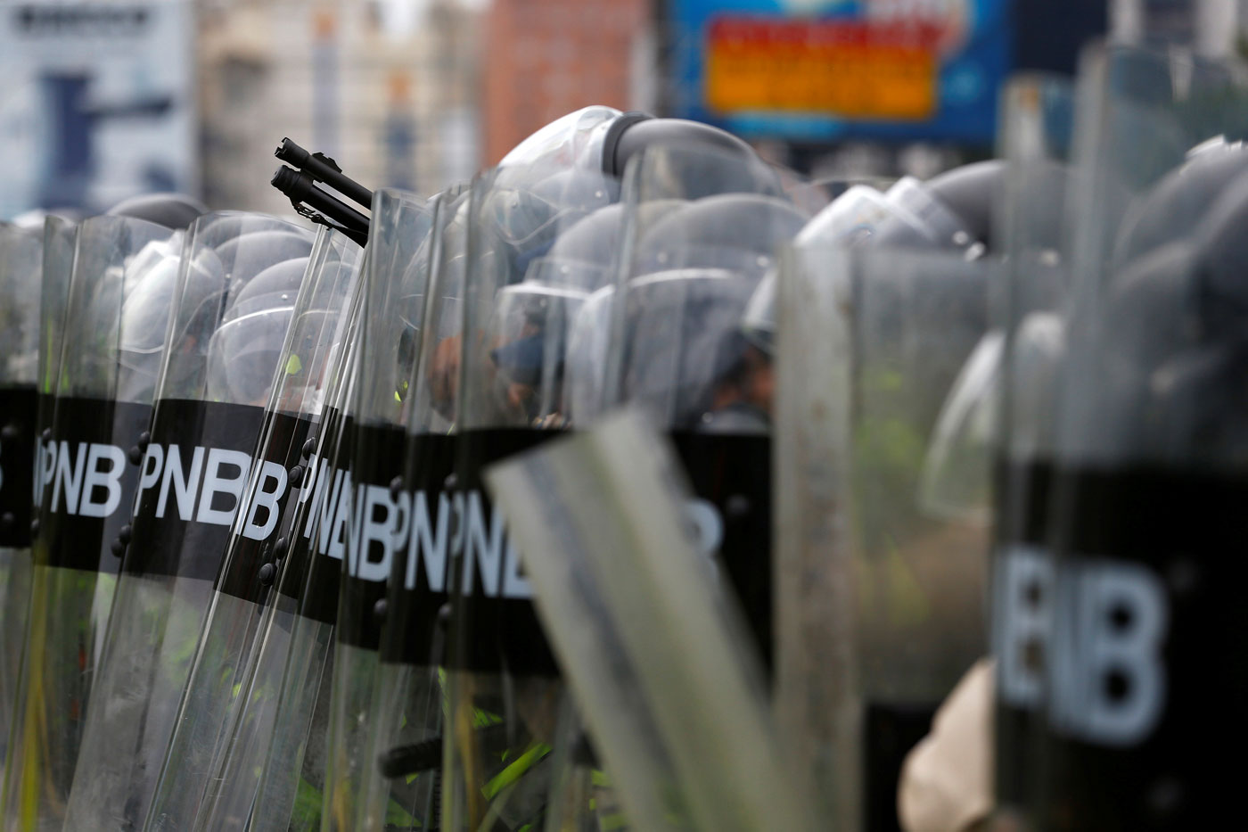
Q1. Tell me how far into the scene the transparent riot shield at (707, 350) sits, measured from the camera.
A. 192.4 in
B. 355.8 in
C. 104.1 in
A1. C

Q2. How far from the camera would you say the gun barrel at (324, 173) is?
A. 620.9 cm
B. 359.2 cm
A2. B

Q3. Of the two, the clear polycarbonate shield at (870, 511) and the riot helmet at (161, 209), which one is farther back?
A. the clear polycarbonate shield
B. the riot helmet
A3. B

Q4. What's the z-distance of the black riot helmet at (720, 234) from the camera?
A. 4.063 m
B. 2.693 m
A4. B

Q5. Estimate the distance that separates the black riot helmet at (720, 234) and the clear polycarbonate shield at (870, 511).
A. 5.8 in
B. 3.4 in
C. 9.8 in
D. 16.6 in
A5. D

